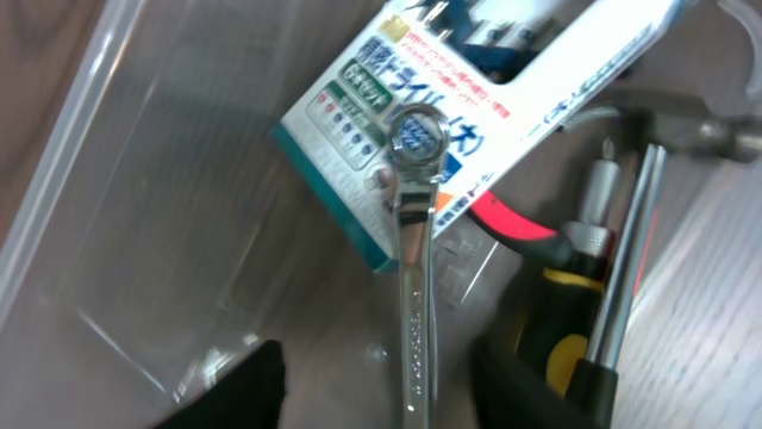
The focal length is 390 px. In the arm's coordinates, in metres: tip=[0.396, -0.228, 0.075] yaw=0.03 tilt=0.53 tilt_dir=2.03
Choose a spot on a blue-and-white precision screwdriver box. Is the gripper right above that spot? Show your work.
Blue-and-white precision screwdriver box: pixel (398, 67)
Spot straight below the gripper: (425, 293)
Offset right in the image: about -0.005 m
Offset up in the image: about 0.090 m
Image right, in the arm's axes = (cos(yaw), sin(yaw)) = (cos(0.03), sin(0.03)) = (1.000, 0.030)
Image up, in the arm's axes = (-sin(yaw), cos(yaw)) = (-0.030, 1.000)
Move = offset right * image right + offset up * image up = -0.005 * (1.000, 0.030) + 0.090 * (-0.030, 1.000) = (-0.008, 0.090) m
New position = tip + move = (0.396, -0.228) + (-0.008, 0.090) = (0.388, -0.138) m
Length of the move = sqrt((-0.008)^2 + 0.090^2) = 0.090 m
Lined up (within 0.02 m)? 0.090 >= 0.02, so no
